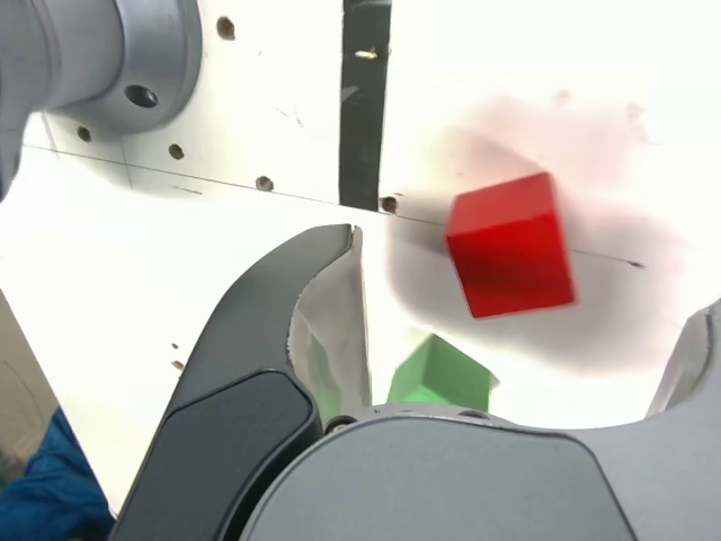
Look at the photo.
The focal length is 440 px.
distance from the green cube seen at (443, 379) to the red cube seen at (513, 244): 9.1 cm
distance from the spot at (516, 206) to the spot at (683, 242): 7.7 cm
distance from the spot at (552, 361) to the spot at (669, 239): 8.3 cm
